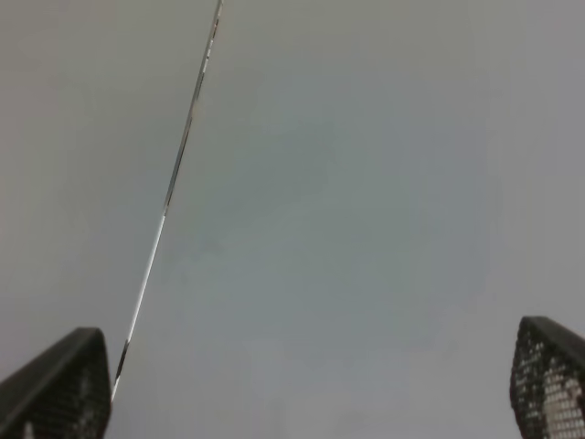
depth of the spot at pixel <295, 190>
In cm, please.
50 cm
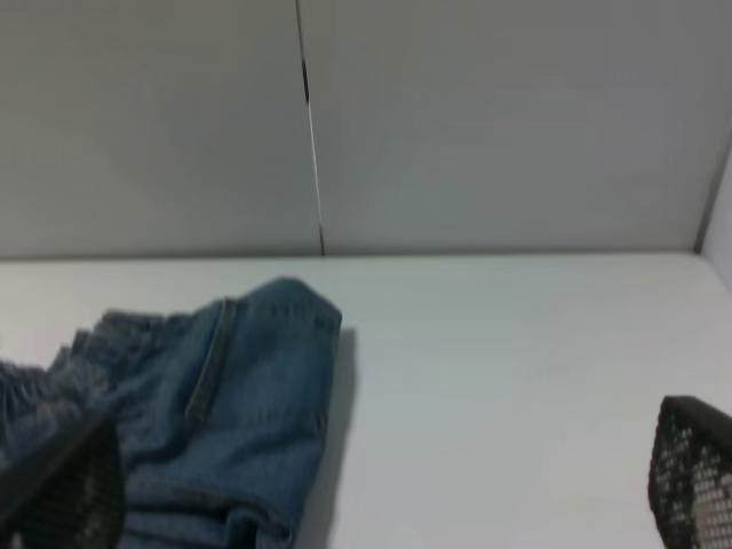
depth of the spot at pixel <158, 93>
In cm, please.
67 cm
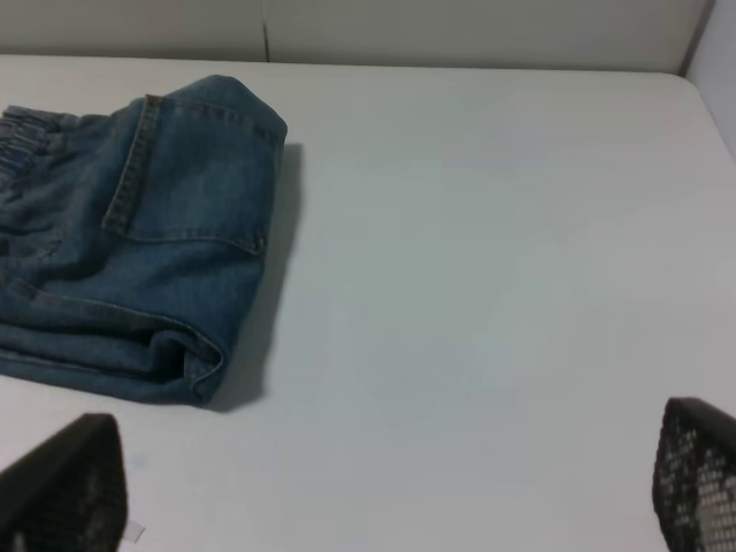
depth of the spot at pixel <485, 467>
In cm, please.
40 cm
